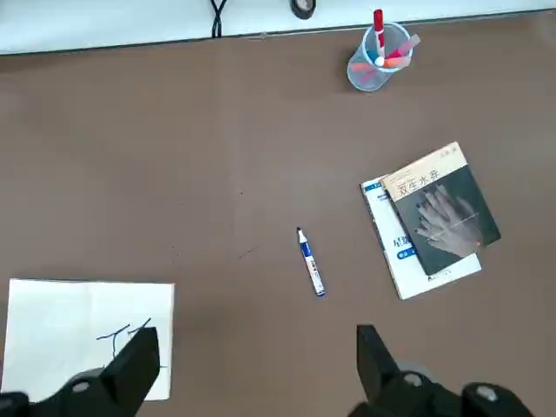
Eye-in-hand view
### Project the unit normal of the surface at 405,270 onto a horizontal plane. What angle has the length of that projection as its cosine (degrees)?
88°

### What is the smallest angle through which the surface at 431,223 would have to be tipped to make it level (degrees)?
3°

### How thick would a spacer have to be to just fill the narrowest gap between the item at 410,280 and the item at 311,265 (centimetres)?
13.0 cm

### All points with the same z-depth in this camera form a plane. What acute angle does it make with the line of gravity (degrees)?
85°

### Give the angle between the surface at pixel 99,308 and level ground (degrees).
1°

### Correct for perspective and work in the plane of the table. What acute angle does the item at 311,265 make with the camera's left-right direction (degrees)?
72°

